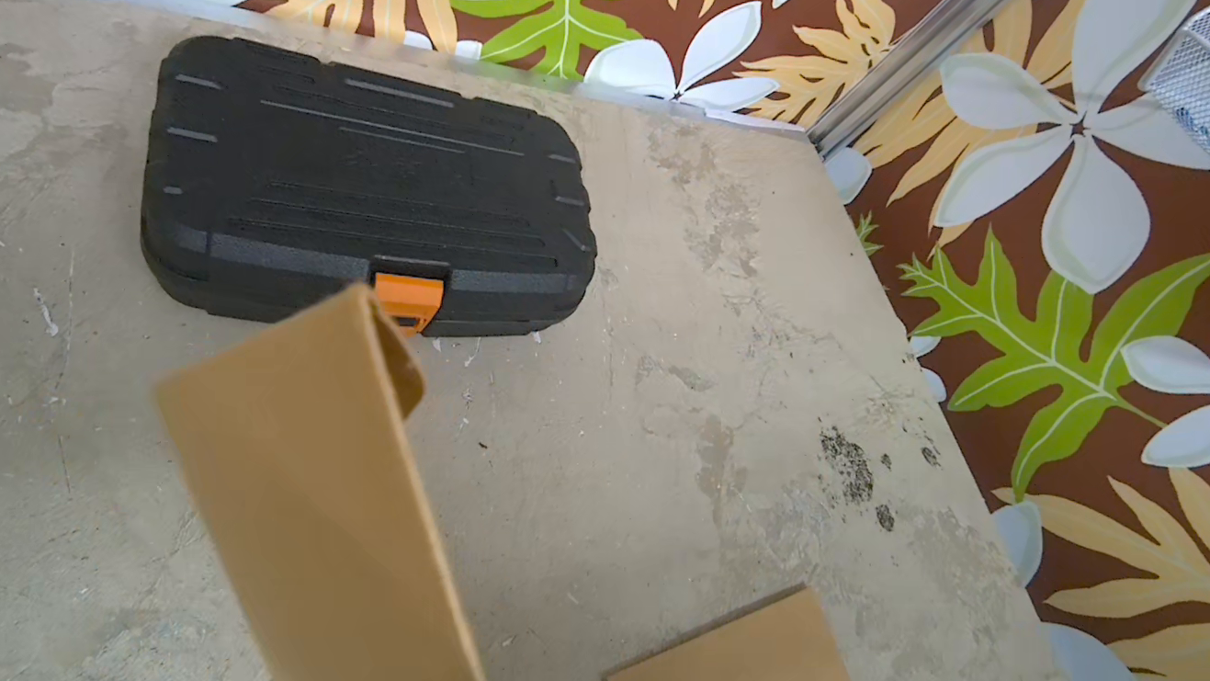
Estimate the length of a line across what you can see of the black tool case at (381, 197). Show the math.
Actual span ≈ 23.0 cm
Opposite edges: (146, 165), (589, 226)
Apparent span = √((589 - 146)² + (226 - 165)²) = 447 px
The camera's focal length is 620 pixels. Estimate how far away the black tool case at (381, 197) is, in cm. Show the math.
Depth = focal length · actual span / apparent span = 620 · 23.0 / 447 = 31.9 cm
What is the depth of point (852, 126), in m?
0.694
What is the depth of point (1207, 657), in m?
0.451
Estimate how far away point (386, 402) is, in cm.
7.2
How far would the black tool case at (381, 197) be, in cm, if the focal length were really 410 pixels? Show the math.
Depth = focal length · actual span / apparent span = 410 · 23.0 / 447 = 21.1 cm
